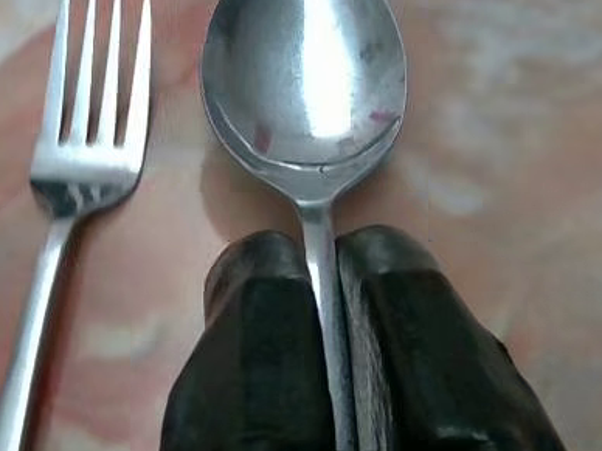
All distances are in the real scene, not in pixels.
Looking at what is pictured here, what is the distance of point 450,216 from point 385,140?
0.065ft

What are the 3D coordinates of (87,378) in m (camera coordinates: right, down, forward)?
(-0.036, 0.026, 0.101)

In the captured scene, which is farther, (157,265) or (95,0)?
(95,0)

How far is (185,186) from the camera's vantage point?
124 millimetres

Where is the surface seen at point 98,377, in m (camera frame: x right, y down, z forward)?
(-0.034, 0.026, 0.101)

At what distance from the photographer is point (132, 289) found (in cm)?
11.1

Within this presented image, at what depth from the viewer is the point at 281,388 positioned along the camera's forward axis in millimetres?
62

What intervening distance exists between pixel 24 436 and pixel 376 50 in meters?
0.096

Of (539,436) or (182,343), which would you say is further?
(182,343)

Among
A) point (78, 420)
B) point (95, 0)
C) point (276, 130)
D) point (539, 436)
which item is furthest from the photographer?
point (95, 0)

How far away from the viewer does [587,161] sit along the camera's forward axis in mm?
145

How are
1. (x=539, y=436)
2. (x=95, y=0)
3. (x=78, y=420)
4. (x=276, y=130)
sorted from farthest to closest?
(x=95, y=0) > (x=276, y=130) > (x=78, y=420) > (x=539, y=436)

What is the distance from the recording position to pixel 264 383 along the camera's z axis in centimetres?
6.2

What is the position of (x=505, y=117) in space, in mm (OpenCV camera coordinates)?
(46, -24, 150)

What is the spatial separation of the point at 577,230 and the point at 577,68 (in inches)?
2.03

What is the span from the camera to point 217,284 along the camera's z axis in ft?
0.319

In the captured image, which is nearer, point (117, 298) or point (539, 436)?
point (539, 436)

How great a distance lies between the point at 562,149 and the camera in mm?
146

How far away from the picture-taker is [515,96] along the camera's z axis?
154mm

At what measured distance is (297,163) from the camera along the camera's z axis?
4.83 inches

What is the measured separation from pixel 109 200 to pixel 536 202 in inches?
3.42

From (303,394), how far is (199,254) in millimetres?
59

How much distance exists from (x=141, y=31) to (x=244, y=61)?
3.7 centimetres
